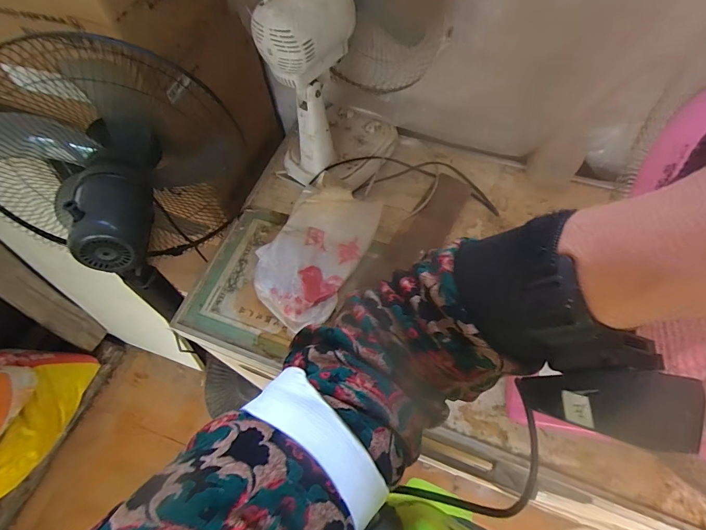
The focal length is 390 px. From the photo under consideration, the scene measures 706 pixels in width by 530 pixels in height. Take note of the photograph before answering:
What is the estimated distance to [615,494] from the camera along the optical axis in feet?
1.712

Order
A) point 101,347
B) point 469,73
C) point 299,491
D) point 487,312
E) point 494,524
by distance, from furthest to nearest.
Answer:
point 101,347 > point 494,524 > point 469,73 > point 487,312 > point 299,491

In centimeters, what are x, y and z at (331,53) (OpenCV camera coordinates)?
(-3.2, -31.4, 57.5)

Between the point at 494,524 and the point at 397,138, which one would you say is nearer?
the point at 397,138

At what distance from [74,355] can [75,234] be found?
1066 millimetres

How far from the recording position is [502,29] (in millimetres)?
612

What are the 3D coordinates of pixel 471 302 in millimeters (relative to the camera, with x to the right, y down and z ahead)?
(60, 19, 196)

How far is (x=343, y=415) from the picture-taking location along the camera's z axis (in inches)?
7.75

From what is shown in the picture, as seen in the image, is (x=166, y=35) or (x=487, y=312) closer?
(x=487, y=312)

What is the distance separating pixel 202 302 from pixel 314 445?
54.5cm

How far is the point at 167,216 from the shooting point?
650mm

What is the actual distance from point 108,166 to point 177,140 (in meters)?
0.116

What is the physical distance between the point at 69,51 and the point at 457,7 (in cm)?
56.2

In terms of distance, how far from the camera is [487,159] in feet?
2.634

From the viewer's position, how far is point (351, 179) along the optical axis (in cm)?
74.2

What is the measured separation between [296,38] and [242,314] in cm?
42.4

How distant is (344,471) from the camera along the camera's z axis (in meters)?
0.185

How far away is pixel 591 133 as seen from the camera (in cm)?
63.1

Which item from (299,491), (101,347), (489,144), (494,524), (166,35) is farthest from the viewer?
(101,347)

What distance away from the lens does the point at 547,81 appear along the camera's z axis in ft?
2.098

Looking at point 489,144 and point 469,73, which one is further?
point 489,144

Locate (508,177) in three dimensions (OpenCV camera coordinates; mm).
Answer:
(312, -175, 776)

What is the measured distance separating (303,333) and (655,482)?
0.568 metres
